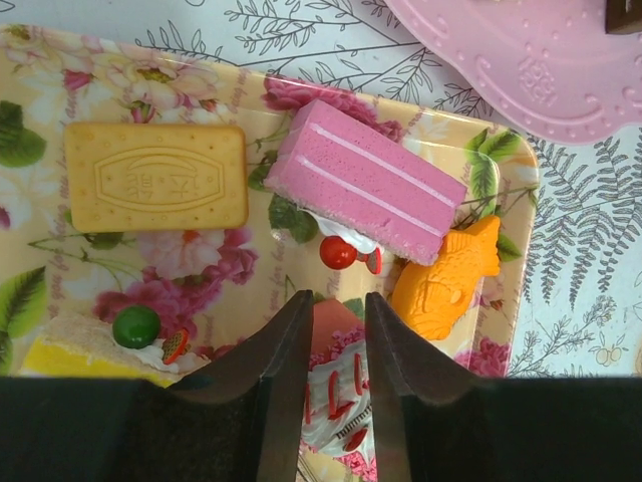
In a per-half count of items, which half's total, left or right, does the yellow biscuit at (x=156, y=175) add to?
Left
To crop away whatever lies beyond the pink-red cake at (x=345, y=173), on the side opposite the yellow biscuit, which edge of the image would you trim, left or right?
Right
